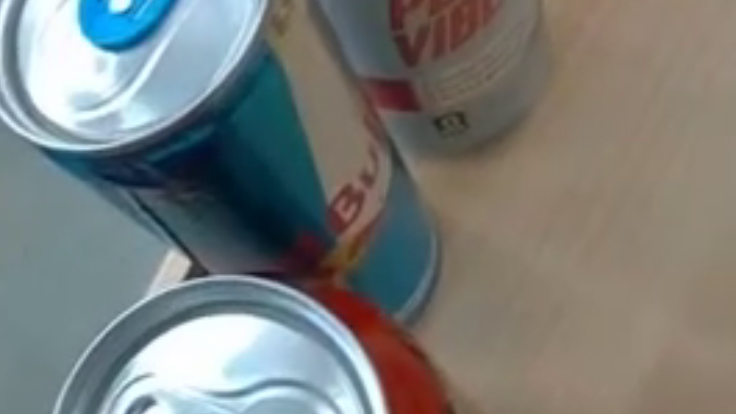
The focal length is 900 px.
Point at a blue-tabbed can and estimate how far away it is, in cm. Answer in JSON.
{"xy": [159, 59], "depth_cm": 13.3}
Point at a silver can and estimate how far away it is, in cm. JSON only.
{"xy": [220, 398], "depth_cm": 12.7}
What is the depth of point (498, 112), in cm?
23.5
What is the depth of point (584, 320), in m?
0.234
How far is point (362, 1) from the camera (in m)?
0.184
